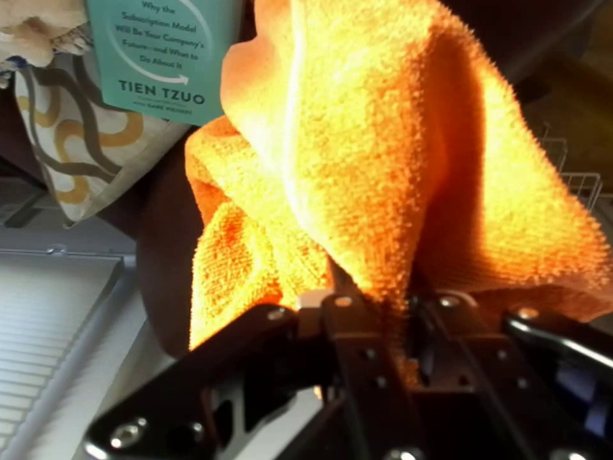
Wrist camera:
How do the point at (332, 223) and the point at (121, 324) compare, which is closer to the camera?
point at (332, 223)

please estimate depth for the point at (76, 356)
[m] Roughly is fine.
0.82

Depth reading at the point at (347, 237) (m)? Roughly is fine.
0.14

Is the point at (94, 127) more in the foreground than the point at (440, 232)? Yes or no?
no

